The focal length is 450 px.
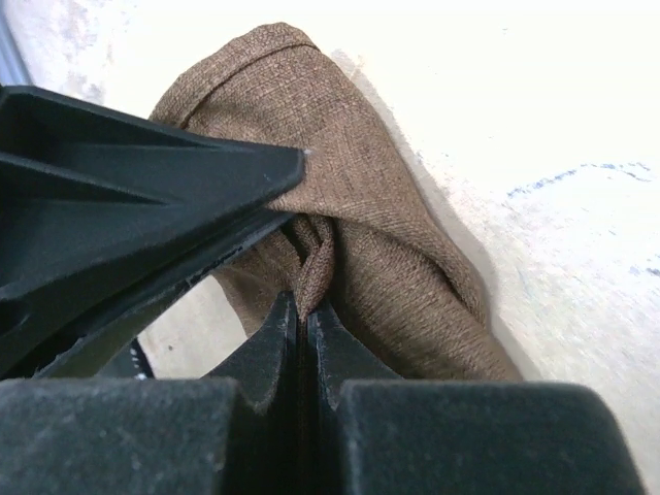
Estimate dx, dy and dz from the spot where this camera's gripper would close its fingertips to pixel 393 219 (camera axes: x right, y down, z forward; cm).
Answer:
(2.5, -2.5, -3.0)

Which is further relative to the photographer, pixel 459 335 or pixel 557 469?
pixel 459 335

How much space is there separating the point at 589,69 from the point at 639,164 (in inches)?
0.91

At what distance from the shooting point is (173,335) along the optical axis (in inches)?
9.41

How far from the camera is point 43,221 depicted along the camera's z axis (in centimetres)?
10.6

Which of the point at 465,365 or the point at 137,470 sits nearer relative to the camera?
the point at 137,470

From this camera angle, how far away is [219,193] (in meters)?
0.114

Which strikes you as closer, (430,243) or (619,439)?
(619,439)

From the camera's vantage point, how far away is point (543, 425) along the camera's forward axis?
32 mm

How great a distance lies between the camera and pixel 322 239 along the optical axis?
130 mm

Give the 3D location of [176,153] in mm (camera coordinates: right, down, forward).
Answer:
(-42, -26, 122)

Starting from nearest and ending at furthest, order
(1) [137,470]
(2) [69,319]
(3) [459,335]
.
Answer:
(1) [137,470]
(2) [69,319]
(3) [459,335]

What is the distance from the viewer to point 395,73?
0.427 feet

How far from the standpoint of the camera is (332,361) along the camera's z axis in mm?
86

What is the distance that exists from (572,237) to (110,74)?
26.2cm

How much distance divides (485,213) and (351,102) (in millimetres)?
50

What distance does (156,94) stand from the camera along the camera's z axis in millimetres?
224

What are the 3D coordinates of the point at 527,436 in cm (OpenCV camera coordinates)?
(1.4, 1.3, 3.2)

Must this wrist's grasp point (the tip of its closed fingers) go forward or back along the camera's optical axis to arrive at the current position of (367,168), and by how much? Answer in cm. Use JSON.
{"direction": "back", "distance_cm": 2.3}

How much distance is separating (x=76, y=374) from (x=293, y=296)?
0.061 meters

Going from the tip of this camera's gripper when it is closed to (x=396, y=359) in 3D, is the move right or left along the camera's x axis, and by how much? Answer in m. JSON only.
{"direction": "right", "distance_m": 0.027}

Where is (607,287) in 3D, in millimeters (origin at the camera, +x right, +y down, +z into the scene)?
(61, 9, 100)

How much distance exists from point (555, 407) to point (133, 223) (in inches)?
3.92

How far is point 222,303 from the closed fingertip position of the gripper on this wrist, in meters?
0.067

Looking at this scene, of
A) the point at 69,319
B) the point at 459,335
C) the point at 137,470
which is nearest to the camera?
the point at 137,470

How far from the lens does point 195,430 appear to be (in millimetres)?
31

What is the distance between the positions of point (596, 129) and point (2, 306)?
0.416 feet
